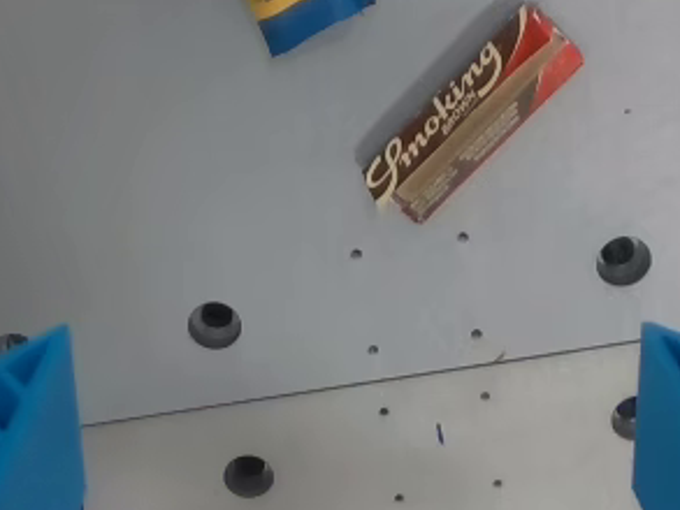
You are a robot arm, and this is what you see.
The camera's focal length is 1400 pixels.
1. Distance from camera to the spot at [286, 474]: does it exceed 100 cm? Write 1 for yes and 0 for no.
0
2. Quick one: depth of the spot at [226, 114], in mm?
The distance between the lens and the spot at [226, 114] is 455 mm.
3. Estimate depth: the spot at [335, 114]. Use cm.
The spot at [335, 114] lies at roughly 45.5 cm from the camera.
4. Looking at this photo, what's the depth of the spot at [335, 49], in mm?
The camera sees the spot at [335, 49] at a depth of 447 mm.
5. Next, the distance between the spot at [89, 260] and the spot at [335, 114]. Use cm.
The direct distance between the spot at [89, 260] and the spot at [335, 114] works out to 9.7 cm.
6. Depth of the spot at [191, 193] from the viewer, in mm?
The camera is separated from the spot at [191, 193] by 465 mm.
